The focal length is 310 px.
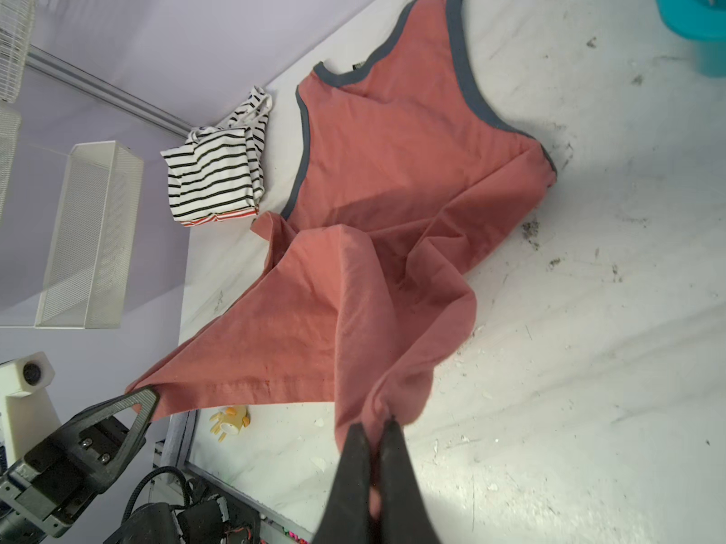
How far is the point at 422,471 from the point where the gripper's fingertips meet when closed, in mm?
276

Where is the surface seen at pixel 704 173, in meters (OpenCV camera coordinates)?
(0.254, -0.068, 0.218)

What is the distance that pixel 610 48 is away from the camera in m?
0.265

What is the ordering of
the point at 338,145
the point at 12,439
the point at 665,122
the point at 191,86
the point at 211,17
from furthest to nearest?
the point at 191,86 → the point at 211,17 → the point at 338,145 → the point at 12,439 → the point at 665,122

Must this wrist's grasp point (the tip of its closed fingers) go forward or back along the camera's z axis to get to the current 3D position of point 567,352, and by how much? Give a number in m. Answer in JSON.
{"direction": "forward", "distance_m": 0.161}

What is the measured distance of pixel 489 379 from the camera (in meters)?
0.293

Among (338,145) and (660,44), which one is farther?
(338,145)

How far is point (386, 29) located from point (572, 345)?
454 millimetres

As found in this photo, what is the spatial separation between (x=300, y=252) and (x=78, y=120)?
707 millimetres

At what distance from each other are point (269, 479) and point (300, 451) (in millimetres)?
84

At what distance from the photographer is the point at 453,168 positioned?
1.132ft

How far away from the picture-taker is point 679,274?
0.719 ft

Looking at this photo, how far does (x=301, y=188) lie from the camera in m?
0.513

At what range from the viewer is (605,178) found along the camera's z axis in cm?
25.5

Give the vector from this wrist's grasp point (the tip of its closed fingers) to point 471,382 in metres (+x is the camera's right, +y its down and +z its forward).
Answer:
(0.105, 0.053, 0.207)

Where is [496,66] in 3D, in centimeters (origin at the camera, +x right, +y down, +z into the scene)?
(14.7, -21.2, 33.0)

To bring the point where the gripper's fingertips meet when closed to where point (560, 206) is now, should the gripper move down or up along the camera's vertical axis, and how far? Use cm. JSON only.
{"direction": "up", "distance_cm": 10.5}

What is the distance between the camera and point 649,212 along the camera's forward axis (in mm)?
234

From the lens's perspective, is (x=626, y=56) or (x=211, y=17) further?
(x=211, y=17)

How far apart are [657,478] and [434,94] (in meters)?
0.399

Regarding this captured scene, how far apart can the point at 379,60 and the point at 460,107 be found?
0.547 feet

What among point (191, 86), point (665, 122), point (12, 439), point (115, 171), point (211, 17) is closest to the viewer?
point (665, 122)

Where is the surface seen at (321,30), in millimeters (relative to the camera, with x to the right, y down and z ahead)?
(-75, -408, 548)

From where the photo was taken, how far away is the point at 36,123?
607 mm

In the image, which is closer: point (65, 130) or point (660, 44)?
point (660, 44)

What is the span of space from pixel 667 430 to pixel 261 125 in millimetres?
676

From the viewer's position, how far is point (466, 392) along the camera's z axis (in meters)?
0.305
